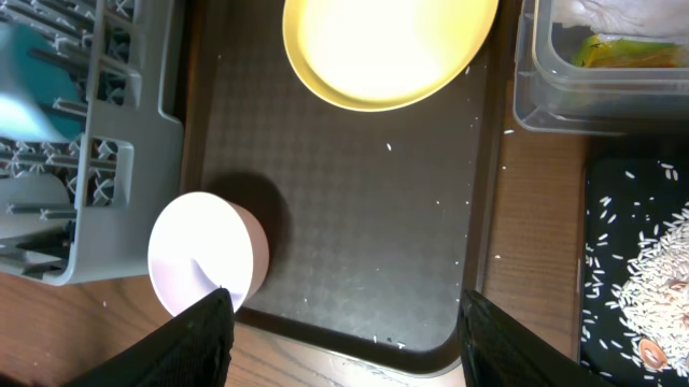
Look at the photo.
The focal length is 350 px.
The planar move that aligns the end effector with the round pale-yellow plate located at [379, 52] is 3.2 cm right and 5.6 cm up.
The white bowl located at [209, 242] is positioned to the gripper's left.
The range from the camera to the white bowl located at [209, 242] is 35.8 cm.
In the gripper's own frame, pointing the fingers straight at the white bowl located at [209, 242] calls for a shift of 13.7 cm left and 12.5 cm down.
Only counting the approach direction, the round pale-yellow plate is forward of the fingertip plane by 26.0 cm.
